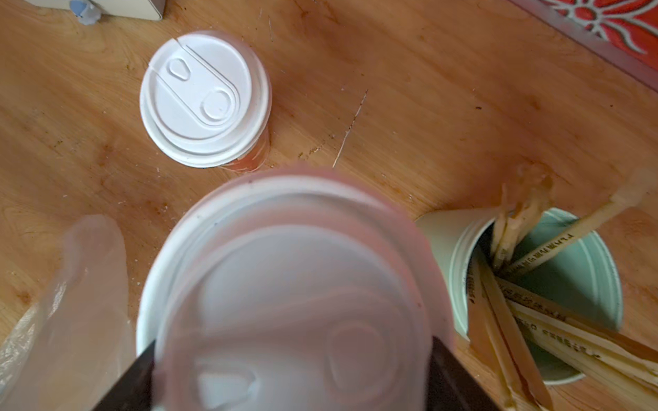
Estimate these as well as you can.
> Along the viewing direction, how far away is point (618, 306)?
Roughly 25.9 cm
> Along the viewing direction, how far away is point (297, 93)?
Roughly 40.5 cm
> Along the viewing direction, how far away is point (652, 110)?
Roughly 43.3 cm
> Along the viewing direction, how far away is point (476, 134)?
Roughly 41.8 cm
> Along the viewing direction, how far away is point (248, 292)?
Roughly 8.9 cm
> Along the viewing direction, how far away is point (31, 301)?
Roughly 37.6 cm
